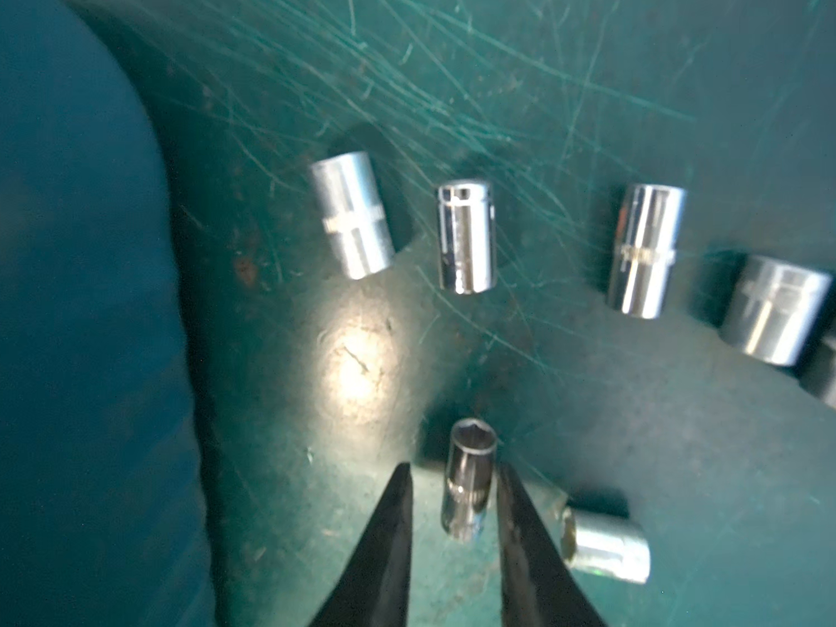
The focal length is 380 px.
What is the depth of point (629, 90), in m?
0.078
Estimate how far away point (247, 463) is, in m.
0.104
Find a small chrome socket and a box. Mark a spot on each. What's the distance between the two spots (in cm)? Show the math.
Small chrome socket: pixel (469, 478), depth ≈ 9.0 cm
Box: pixel (26, 253), depth ≈ 5.5 cm
Offset in the image plane ≈ 8.3 cm
Depth offset = 9.0 − 5.5 = 3.5 cm
Straight-line distance = √(offset in the image plane² + depth offset²) = √(8.3² + 3.5²) = 9.0 cm
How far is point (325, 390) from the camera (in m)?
0.098
